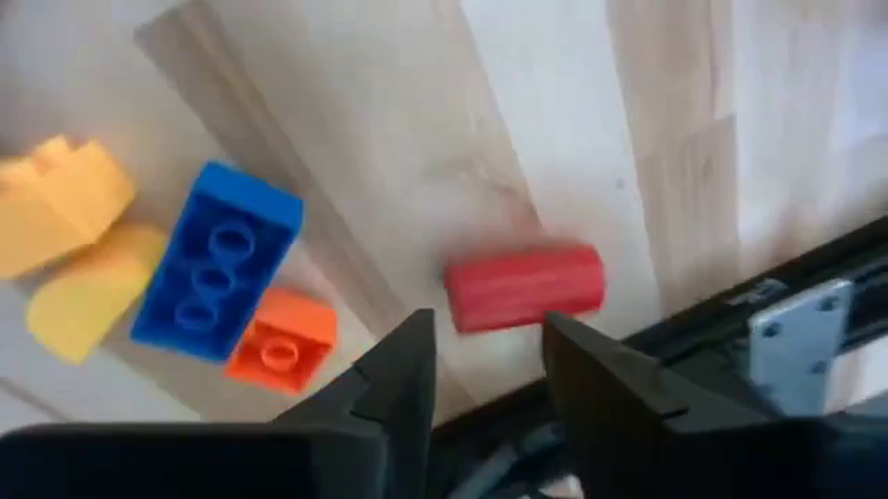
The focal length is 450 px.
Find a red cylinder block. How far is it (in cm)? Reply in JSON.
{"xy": [507, 289], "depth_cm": 17.9}
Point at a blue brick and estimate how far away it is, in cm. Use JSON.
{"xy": [239, 226], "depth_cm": 13.4}
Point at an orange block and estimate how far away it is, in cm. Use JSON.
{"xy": [287, 341], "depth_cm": 16.5}
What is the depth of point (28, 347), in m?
0.170
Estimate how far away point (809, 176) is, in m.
0.204
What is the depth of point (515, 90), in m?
0.154
